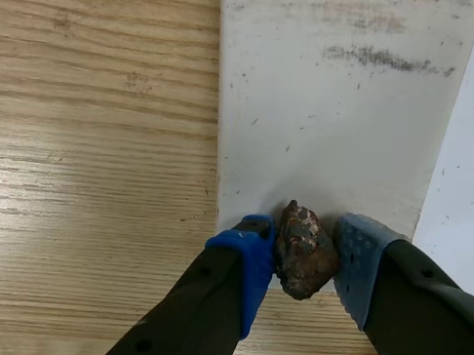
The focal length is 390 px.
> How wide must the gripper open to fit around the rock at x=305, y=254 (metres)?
0.021 metres
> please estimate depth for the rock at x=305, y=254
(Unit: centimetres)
12.4 centimetres
